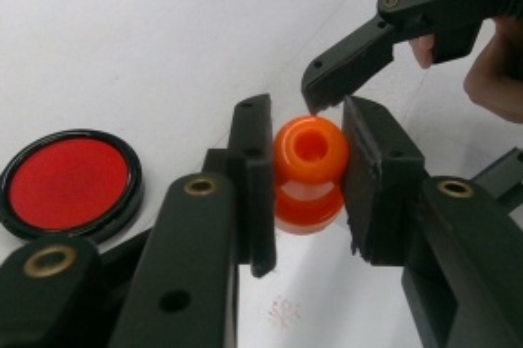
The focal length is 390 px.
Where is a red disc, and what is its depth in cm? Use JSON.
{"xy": [69, 180], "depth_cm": 19.6}
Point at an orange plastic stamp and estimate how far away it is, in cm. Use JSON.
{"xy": [309, 142], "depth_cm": 10.6}
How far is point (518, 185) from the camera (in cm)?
11.4
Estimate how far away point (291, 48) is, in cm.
30.2
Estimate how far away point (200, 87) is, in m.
0.264
